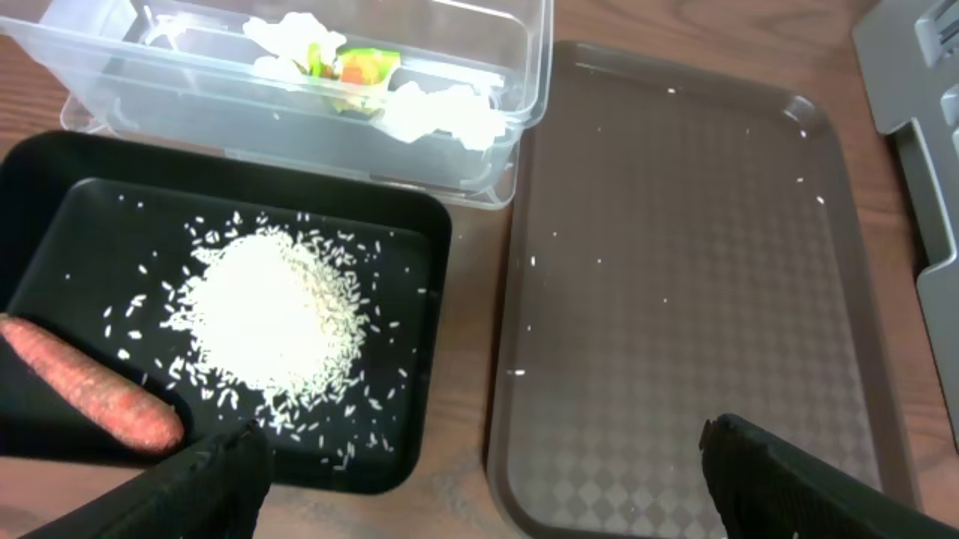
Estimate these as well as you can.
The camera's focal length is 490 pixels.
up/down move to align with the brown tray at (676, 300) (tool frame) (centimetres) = down 11.4
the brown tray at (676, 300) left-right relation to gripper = right
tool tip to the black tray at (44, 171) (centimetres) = 37.1
